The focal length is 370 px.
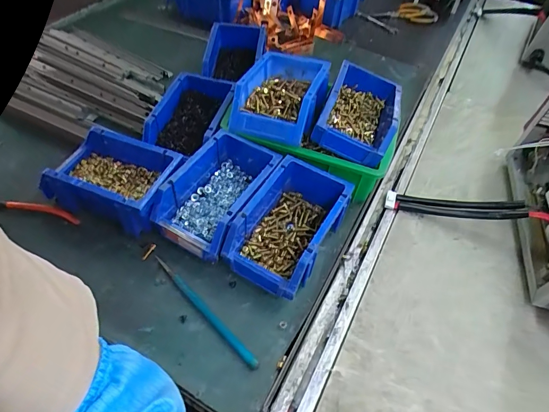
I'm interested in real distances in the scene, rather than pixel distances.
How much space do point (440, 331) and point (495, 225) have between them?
182 mm

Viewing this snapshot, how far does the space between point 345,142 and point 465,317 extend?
10.72 inches

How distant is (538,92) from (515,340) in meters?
0.613

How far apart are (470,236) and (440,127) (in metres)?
0.257

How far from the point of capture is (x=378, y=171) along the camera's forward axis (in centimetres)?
49.1

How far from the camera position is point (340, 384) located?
407mm

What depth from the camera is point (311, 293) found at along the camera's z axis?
17.97 inches

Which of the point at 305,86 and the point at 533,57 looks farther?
the point at 533,57

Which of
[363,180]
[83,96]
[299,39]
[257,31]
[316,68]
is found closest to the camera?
[363,180]

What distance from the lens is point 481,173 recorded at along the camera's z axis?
0.642 meters

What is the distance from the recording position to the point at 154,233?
475 millimetres

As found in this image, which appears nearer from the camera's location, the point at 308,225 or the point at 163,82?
the point at 308,225

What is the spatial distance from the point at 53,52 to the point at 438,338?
0.806 m

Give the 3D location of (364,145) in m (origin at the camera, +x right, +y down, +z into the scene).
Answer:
(0.119, -0.080, 0.488)

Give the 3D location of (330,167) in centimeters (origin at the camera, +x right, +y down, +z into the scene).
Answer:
(7.6, -5.2, 50.2)

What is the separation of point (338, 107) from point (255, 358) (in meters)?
0.380

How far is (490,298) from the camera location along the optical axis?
1.609 ft

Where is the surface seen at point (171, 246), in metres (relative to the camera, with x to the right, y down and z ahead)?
(-0.132, 0.052, 0.473)

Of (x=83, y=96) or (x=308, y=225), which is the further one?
(x=83, y=96)

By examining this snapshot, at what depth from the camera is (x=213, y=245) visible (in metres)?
0.436

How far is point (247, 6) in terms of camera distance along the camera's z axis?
84.7cm

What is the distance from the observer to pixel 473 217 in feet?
1.756

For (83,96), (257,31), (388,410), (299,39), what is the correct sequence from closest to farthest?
(388,410) → (83,96) → (257,31) → (299,39)
